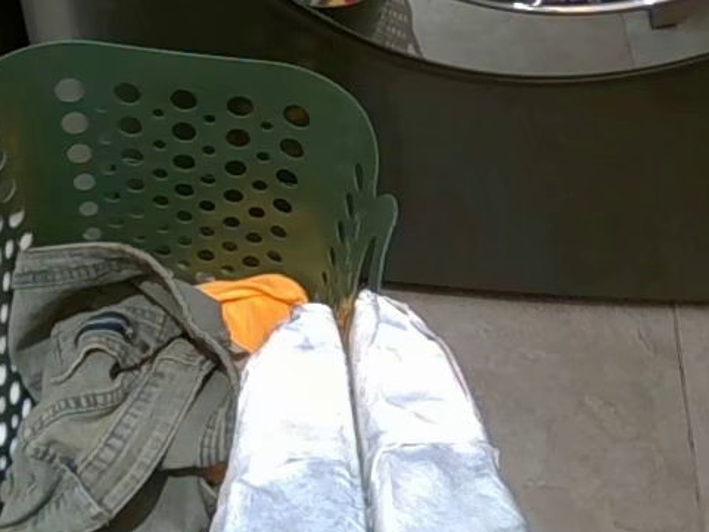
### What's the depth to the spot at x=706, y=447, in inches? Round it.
36in

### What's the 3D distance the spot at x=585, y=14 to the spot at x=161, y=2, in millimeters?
273mm

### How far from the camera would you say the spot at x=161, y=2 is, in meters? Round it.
0.64m

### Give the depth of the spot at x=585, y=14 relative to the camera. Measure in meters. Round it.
0.61m

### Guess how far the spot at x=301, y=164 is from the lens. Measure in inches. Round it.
27in

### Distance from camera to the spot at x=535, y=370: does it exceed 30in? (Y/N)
Y

